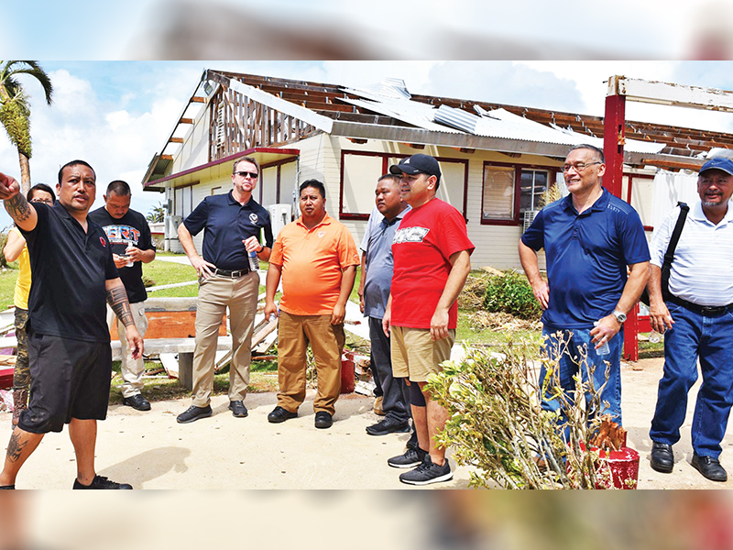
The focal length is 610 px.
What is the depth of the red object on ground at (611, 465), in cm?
285.4
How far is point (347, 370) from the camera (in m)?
5.770
